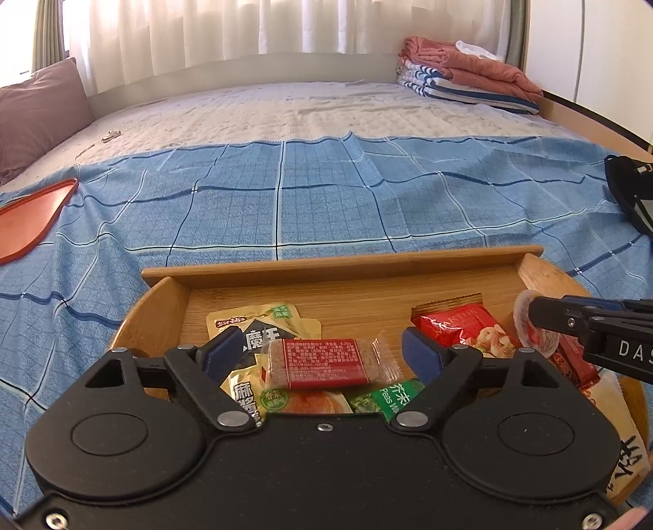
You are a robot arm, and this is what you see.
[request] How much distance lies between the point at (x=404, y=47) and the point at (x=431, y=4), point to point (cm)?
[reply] Around 29.6 cm, point to point.
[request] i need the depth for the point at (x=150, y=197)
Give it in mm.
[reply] 362 mm or so.
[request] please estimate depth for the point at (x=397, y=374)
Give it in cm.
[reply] I'd say 17.7 cm.
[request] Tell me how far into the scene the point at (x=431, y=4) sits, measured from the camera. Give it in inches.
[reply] Depth: 40.2 in.
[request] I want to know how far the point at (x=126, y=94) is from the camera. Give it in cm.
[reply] 107.6 cm from the camera.
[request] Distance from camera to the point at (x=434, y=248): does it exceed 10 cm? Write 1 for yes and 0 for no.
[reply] 1
